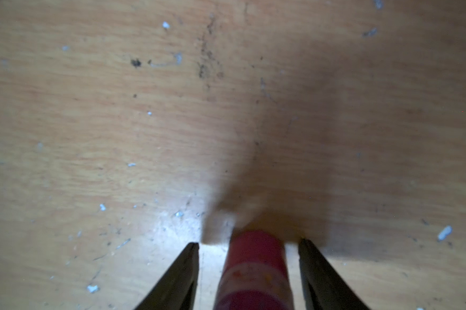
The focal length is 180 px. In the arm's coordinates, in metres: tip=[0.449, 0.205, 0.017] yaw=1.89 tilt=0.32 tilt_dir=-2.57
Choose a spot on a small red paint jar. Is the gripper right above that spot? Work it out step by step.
Small red paint jar: at (255, 267)
Spot straight below the gripper: (245, 250)
Gap right in the image ≈ 0.006 m
Gap up in the image ≈ 0.010 m (as if seen from straight overhead; perspective puts the point's pixel below the landing spot)
Image right, in the arm's axes = (cos(yaw), sin(yaw)) = (cos(1.89), sin(1.89)) = (-0.314, 0.949)
Image up, in the arm's axes = (-sin(yaw), cos(yaw)) = (-0.949, -0.314)
Move = gap right × image right + gap up × image up = 0.006 × (-0.314, 0.949) + 0.010 × (-0.949, -0.314) = (-0.011, 0.003) m
New position = tip + move = (0.449, 0.205) + (-0.011, 0.003) = (0.438, 0.208) m
Distance to move = √((-0.011)² + 0.003²) = 0.011 m
Lined up (within 0.02 m)? 0.011 < 0.02, so yes
